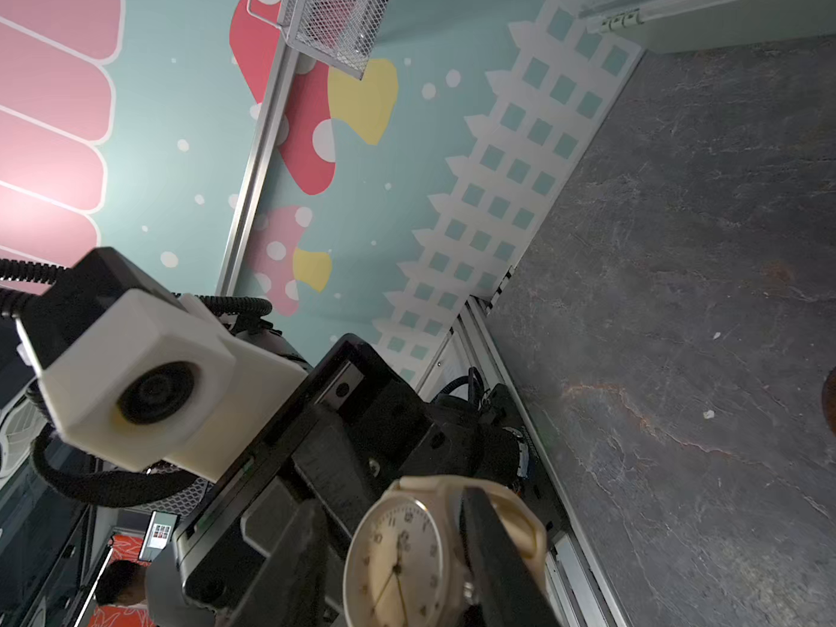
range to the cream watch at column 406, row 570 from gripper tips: 1.2 centimeters
